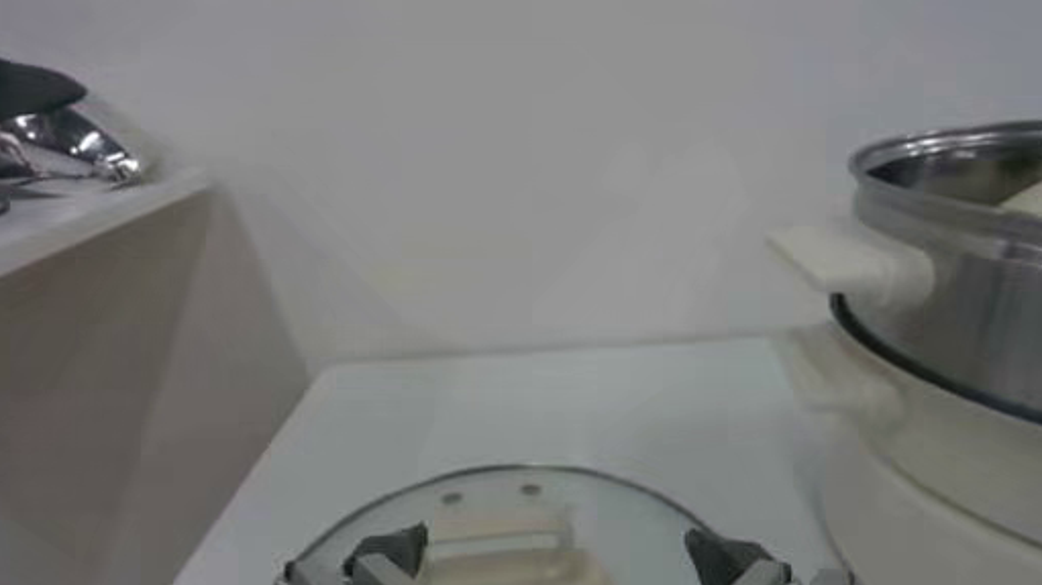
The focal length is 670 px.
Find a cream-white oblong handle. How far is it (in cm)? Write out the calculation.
Pixel: (843, 257)
Edge pixels: (767, 239), (932, 277)
Size in pixels = √((932 − 767)² + (277 − 239)²) = 169 px
Real size ≈ 8.0 cm
Distance = focal length × real size ÷ size in pixels = 670 × 8.0 ÷ 169 = 31.7 cm
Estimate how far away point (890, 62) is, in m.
0.560
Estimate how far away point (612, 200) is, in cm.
63.0
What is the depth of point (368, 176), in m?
0.636
